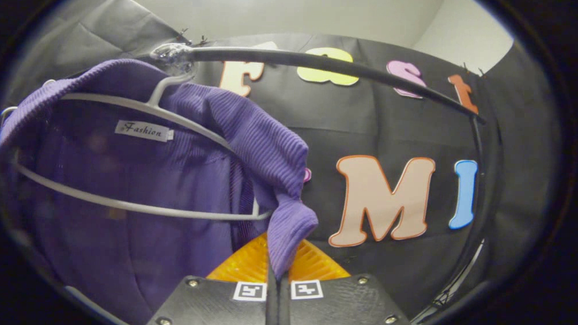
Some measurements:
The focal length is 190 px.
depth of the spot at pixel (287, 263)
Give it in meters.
The spot at pixel (287, 263) sits about 0.09 m away.
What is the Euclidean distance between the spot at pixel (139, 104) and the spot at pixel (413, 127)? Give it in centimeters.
About 68 cm apart.
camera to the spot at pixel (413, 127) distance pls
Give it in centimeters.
The spot at pixel (413, 127) sits about 51 cm away.
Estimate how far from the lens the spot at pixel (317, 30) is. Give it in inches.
Depth: 29 in.
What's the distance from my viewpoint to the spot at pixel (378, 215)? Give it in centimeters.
About 46 cm.
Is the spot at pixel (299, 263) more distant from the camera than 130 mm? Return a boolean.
false
